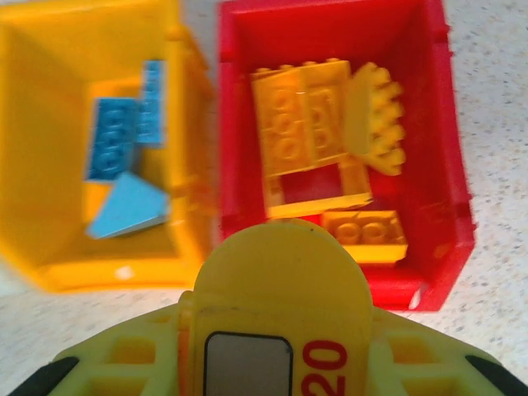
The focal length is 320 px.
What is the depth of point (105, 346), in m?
0.066
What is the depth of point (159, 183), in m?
0.247
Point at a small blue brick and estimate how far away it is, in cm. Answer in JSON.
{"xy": [112, 152], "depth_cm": 23.4}
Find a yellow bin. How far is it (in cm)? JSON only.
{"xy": [72, 53], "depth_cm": 22.3}
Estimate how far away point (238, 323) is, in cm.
6.5
